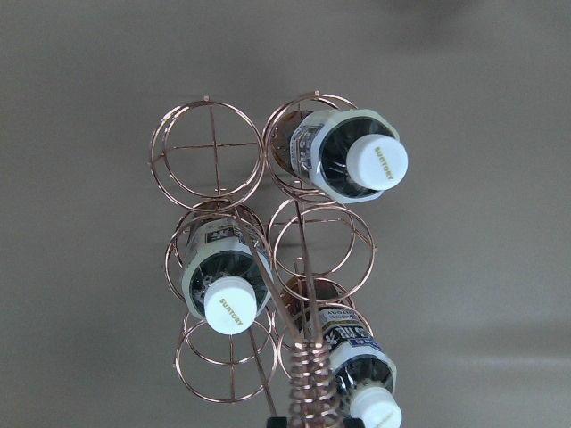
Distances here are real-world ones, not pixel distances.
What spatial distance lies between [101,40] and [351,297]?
425mm

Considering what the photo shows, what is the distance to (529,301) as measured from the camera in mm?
545

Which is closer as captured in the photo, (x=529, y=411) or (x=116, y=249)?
(x=116, y=249)

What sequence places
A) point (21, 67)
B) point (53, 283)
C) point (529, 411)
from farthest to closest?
point (529, 411), point (53, 283), point (21, 67)

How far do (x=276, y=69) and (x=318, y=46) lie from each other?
54mm

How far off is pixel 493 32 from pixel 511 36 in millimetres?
21

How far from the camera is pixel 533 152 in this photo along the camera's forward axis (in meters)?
0.499

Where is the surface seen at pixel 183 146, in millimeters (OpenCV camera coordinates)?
(-121, -83, 490)

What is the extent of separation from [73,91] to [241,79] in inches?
7.56

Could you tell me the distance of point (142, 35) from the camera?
0.461m

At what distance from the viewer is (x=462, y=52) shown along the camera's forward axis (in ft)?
1.546

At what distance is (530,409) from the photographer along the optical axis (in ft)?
1.914

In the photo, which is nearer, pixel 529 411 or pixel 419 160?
pixel 419 160

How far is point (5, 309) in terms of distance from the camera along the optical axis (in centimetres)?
53.4

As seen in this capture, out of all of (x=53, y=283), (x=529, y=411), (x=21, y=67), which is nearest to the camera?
(x=21, y=67)

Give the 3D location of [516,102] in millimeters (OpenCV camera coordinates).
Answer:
(270, -134, 485)

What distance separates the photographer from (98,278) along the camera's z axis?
526 millimetres

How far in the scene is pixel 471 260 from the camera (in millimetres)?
530

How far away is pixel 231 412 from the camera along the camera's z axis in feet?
1.890

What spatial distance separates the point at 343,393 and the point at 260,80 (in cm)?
33.9

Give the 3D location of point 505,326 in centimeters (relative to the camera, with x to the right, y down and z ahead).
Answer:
(29.3, 14.7, 55.3)

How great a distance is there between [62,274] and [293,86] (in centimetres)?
37.0

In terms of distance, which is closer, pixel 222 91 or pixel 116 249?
pixel 222 91
